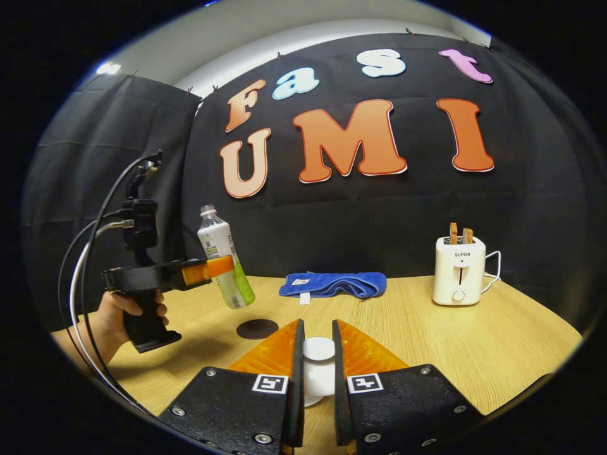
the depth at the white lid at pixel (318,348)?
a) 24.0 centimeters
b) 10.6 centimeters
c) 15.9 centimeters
b
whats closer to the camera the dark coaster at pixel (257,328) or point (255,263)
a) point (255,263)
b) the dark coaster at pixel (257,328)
b
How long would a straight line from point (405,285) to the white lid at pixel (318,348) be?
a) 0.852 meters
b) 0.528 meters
b
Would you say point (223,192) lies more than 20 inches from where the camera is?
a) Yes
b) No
a
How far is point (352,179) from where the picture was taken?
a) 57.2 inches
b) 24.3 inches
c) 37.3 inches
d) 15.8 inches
b
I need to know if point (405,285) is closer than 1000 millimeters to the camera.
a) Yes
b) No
a
